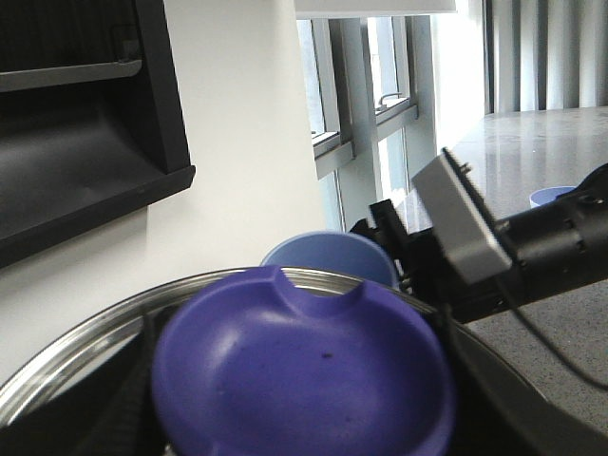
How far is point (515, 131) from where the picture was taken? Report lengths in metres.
Close to 1.92 m.
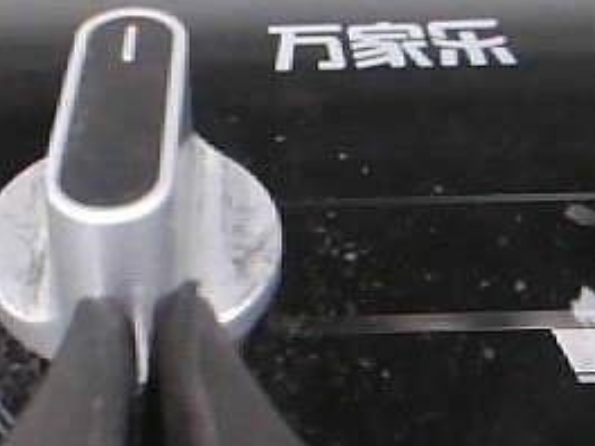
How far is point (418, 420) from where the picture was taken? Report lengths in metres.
Close to 0.16 m.
